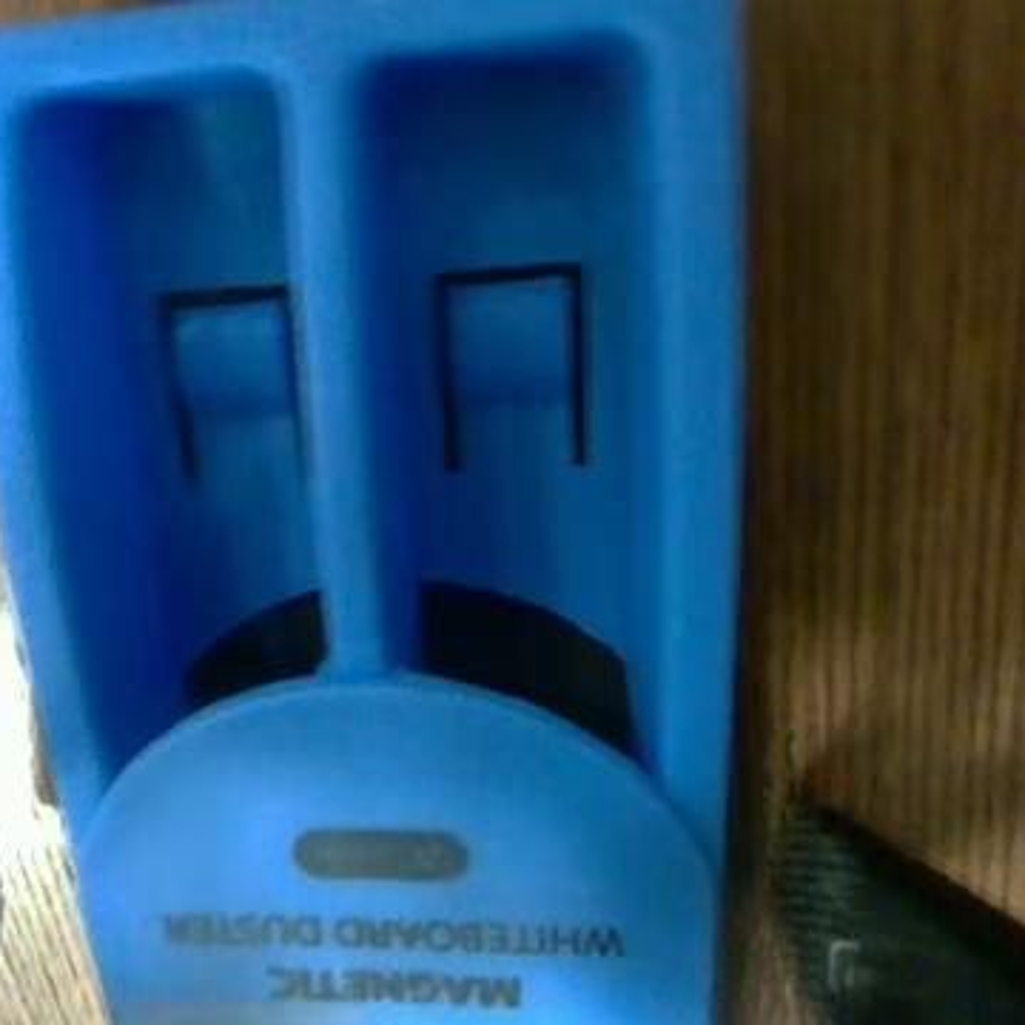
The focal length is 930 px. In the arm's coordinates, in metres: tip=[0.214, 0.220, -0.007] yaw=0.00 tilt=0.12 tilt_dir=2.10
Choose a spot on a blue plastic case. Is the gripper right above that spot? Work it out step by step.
Blue plastic case: at (351, 223)
Spot straight below the gripper: (388, 848)
Gap right in the picture: about -0.002 m
Gap up in the picture: about 0.062 m
Picture right, in the arm's axes = (cos(yaw), sin(yaw)) = (cos(0.00), sin(0.00)) = (1.000, 0.000)
Picture up, in the arm's axes = (-sin(yaw), cos(yaw)) = (0.000, 1.000)
Move = gap right * picture right + gap up * picture up = -0.002 * (1.000, 0.000) + 0.062 * (0.000, 1.000) = (-0.002, 0.062) m
Goal = tip + move = (0.214, 0.220) + (-0.002, 0.062) = (0.212, 0.282) m
Distance to move = sqrt((-0.002)^2 + 0.062^2) = 0.062 m
Lined up (within 0.02 m)? 0.062 >= 0.02, so no
